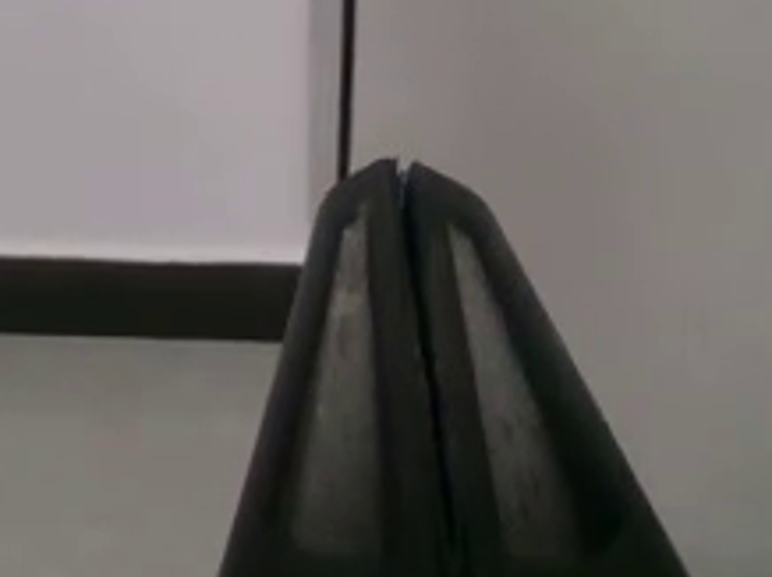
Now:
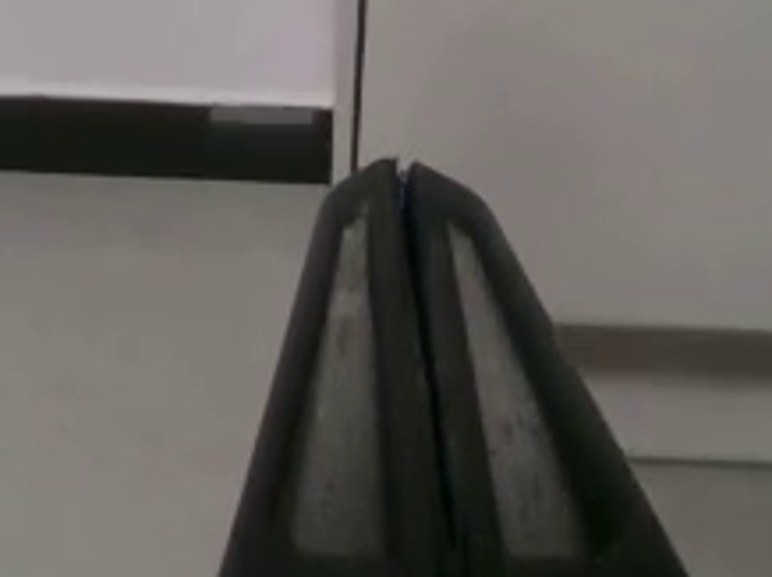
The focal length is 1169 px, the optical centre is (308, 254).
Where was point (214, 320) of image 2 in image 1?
[176, 532]
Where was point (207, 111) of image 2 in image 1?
[172, 269]
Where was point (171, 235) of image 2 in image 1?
[128, 419]
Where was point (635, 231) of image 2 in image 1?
[689, 518]
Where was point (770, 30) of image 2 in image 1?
out of view
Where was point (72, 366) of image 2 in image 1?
out of view
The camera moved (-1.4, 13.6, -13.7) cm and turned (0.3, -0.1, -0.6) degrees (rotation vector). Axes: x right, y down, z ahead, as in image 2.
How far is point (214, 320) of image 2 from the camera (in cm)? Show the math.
Match in image 1: (176, 532)
Lens distortion: small
Corrected for the turn = (176, 532) rotated by (-0.3, 0.1, 0.6) degrees = (175, 537)
Disparity in y = 537 - 320 = 217 px
Pixels from centre = 537 - 254 = 283 px
Depth = (focal length × move down - pixels from centre × move ahead) / disparity = (1169 × 13.6 - 283 × (-13.7)) / 217 = (15898.4 - (-3877.1)) / 217 = 19775.5 / 217 = 91.1 cm
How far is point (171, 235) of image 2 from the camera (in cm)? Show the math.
Match in image 1: (128, 419)
Lens distortion: small
Corrected for the turn = (128, 419) rotated by (-0.3, 0.1, 0.6) degrees = (128, 423)
Disparity in y = 423 - 235 = 188 px
Pixels from centre = 423 - 254 = 169 px
Depth = (focal length × move down - pixels from centre × move ahead) / disparity = (1169 × 13.6 - 169 × (-13.7)) / 188 = (15898.4 - (-2315.3)) / 188 = 18213.7 / 188 = 96.9 cm
